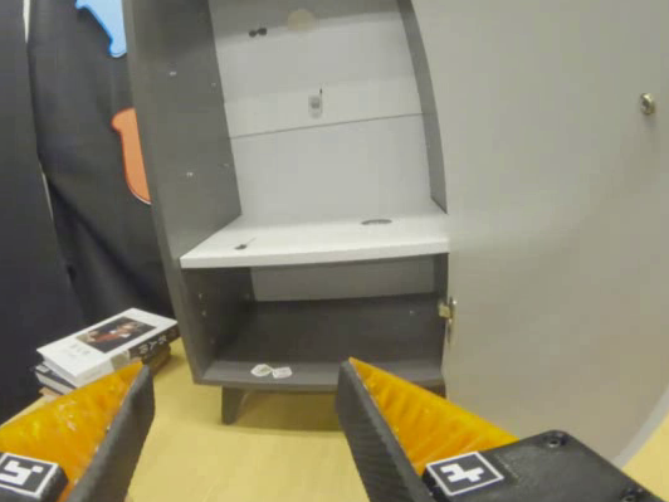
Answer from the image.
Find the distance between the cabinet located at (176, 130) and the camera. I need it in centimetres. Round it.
Roughly 46 cm
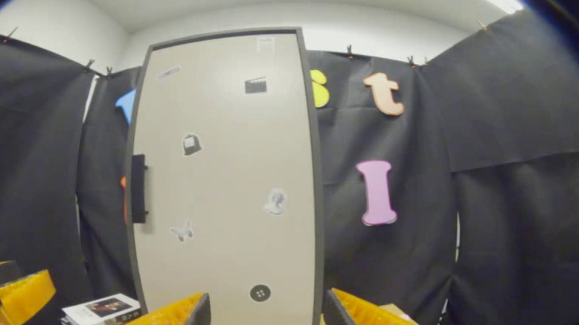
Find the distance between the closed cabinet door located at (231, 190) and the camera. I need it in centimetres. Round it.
Roughly 43 cm
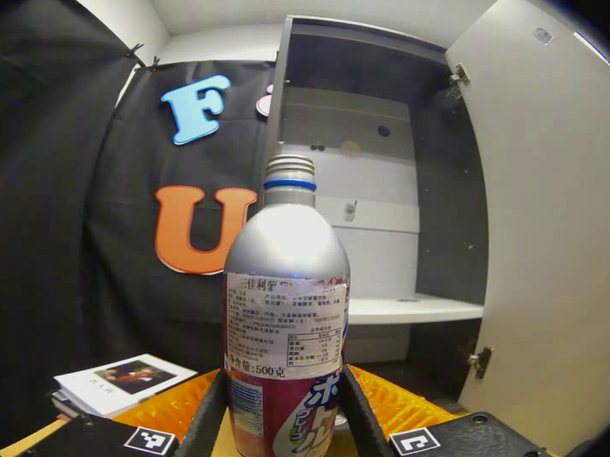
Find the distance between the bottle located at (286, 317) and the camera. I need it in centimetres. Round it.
Roughly 10 cm
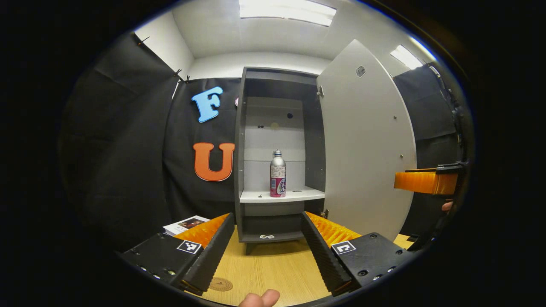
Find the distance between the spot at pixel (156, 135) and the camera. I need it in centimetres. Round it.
Roughly 67 cm
